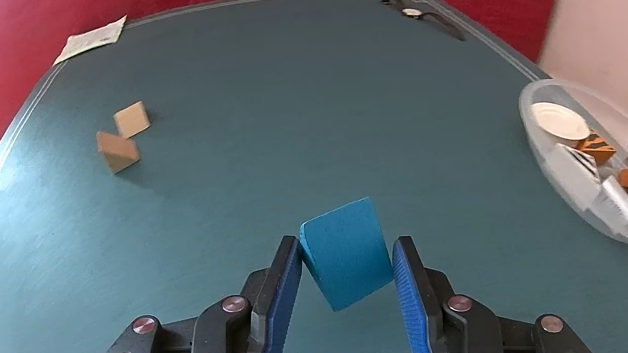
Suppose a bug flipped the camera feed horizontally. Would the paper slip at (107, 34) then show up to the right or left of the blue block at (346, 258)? Right
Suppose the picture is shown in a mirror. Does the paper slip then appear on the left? No
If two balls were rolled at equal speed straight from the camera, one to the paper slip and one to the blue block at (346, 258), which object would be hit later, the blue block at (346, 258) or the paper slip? The paper slip
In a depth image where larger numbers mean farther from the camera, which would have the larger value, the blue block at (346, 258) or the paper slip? The paper slip
